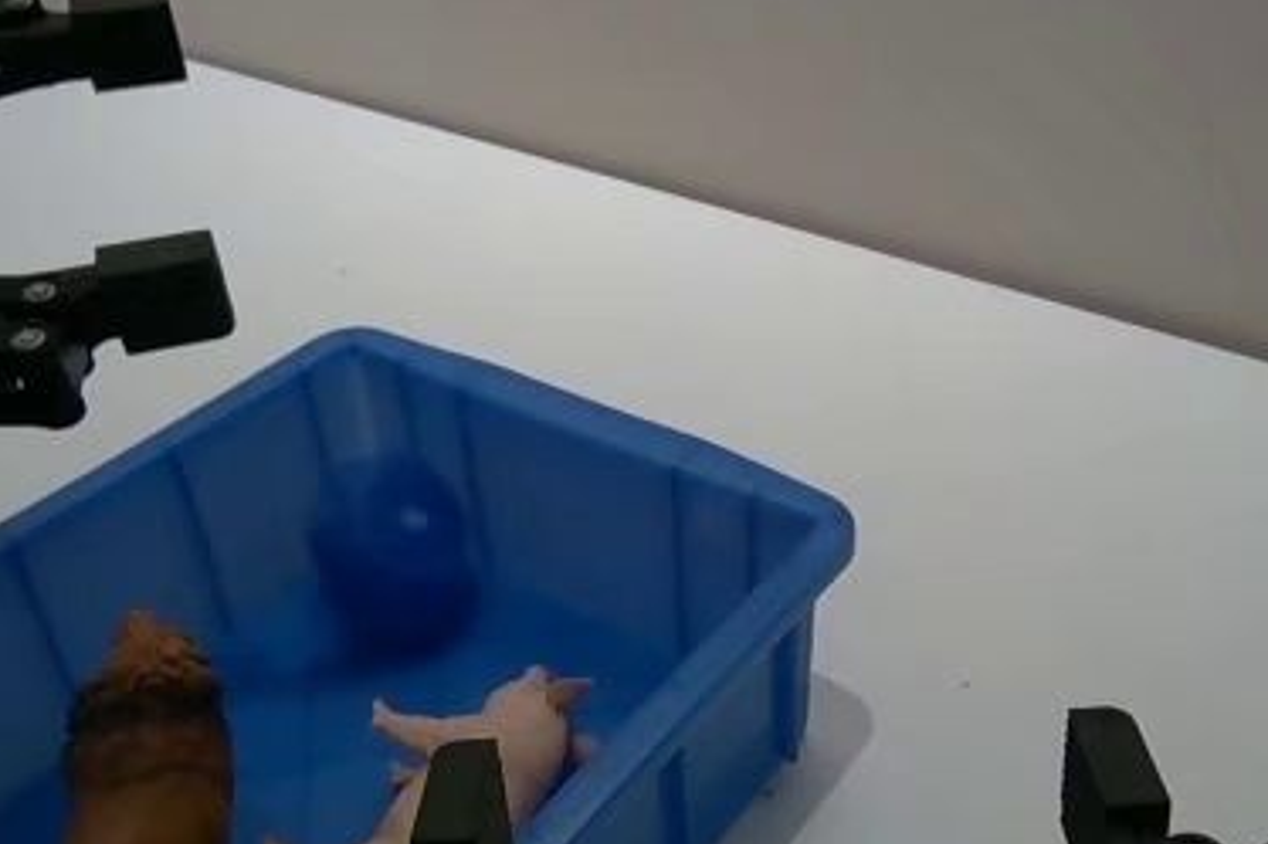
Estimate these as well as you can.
The small round blue toy located at 388,537 is approximately 41 mm in width.
Straight-line distance, the small round blue toy located at 388,537 to the pig located at 530,710: 73 mm.
